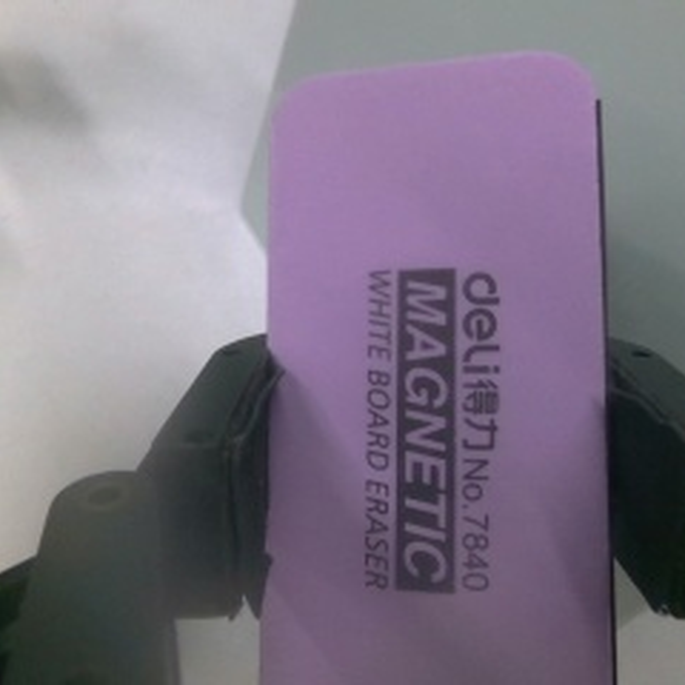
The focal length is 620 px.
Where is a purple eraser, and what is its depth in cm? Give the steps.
Location: (438, 589)
Edge pixels: (283, 369), (603, 369)
Apparent size = 603 - 283 = 320 px
Real size ≈ 4.1 cm
Distance = focal length × real size / apparent size = 620 × 4.1 / 320 = 7.9 cm
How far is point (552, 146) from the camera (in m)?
0.080
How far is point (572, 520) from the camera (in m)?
0.073
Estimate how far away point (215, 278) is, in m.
0.252
